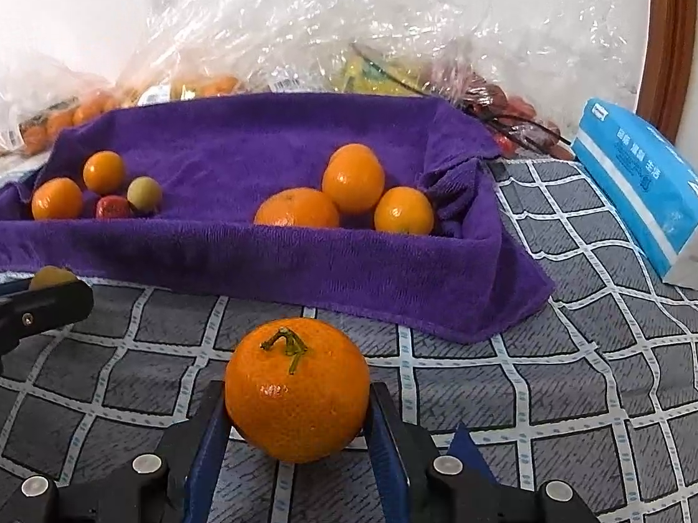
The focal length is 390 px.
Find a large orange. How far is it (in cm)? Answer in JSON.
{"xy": [295, 377], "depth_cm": 9.9}
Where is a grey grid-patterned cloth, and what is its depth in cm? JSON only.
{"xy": [620, 392], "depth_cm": 11.2}
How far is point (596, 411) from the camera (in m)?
0.110
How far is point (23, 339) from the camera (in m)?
0.171
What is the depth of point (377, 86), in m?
0.313
